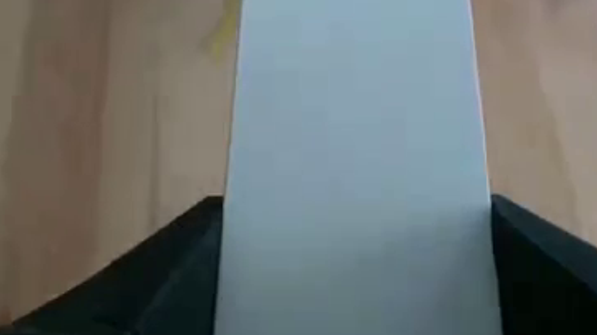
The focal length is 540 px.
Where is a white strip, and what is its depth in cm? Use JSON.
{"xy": [358, 329], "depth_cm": 8.3}
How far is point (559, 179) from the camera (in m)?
0.165
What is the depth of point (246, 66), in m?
0.101
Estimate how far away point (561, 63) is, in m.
0.183
